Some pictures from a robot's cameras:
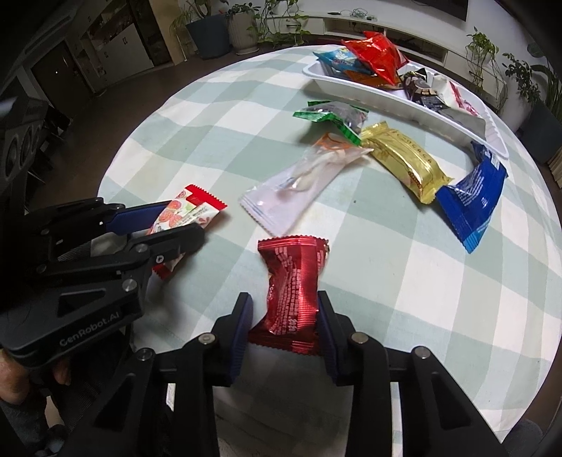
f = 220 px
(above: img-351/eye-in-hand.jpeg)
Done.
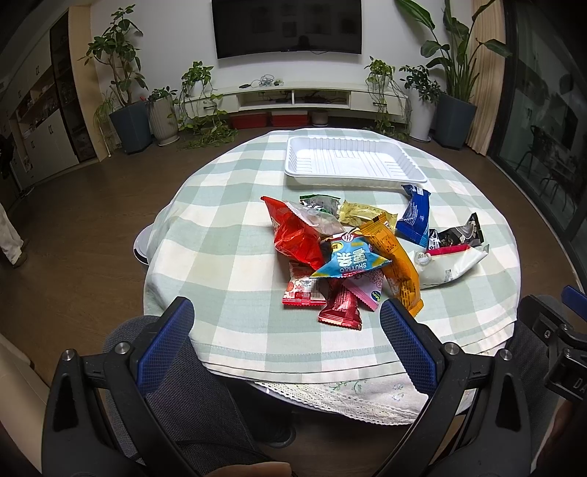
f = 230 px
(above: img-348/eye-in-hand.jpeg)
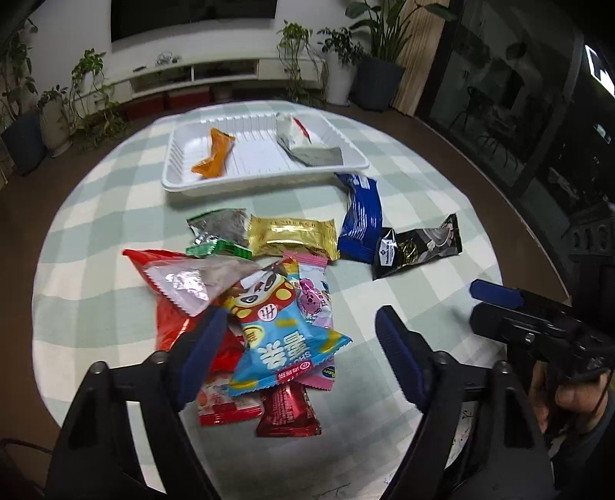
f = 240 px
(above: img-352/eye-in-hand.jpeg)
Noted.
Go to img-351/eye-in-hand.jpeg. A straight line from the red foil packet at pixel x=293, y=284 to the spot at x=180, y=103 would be 0.300 m long.
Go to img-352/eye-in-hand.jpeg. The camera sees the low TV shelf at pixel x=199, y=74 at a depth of 1.375 m.
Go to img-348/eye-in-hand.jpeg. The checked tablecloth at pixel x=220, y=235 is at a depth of 0.321 m.
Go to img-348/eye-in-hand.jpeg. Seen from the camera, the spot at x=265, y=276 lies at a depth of 0.270 m.
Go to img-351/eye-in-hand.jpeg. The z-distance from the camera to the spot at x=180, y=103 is 0.238 m.
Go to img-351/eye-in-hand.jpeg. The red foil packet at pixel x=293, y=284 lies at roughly 0.113 m from the camera.
